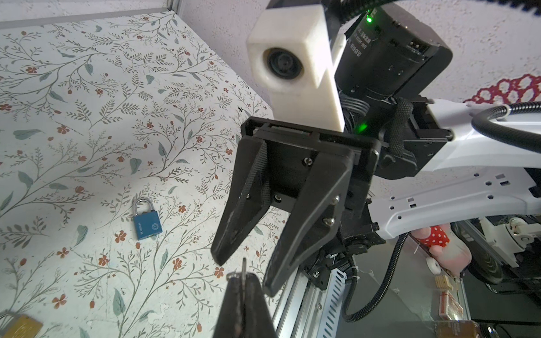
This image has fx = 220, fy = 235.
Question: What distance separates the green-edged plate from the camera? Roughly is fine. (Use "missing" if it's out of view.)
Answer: missing

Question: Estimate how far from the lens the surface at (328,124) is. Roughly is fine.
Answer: It's 6 inches away.

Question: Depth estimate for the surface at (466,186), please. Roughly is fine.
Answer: Estimated at 14 inches.

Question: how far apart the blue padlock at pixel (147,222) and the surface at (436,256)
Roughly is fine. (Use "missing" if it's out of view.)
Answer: That's roughly 34 inches.

